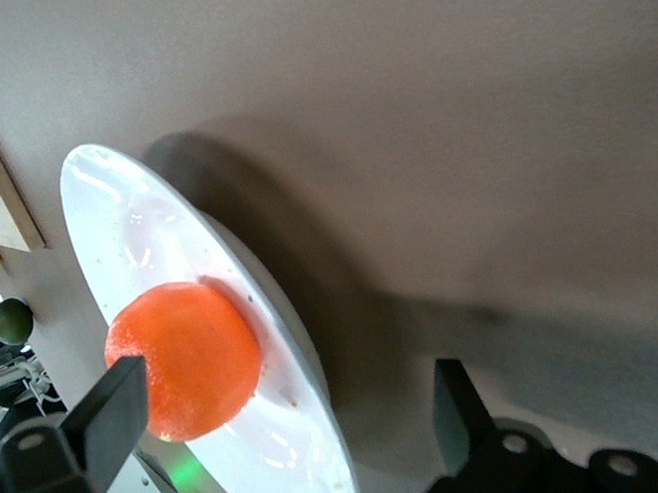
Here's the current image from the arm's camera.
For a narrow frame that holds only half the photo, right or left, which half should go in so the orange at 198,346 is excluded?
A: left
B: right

B

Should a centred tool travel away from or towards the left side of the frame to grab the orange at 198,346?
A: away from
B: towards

B

